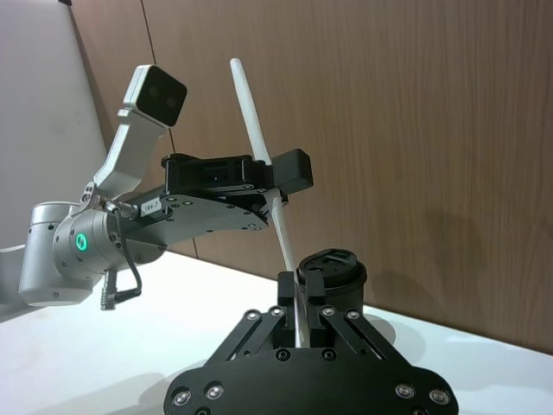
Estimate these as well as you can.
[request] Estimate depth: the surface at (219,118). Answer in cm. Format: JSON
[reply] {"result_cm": 60.0}
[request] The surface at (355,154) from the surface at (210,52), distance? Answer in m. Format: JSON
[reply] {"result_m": 0.310}
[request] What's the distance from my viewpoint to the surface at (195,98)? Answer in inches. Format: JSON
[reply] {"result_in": 24.6}
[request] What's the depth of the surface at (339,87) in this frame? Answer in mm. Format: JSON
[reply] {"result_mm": 435}
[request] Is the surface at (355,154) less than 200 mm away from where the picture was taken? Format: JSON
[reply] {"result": false}
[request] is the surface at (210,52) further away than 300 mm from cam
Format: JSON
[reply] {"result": true}
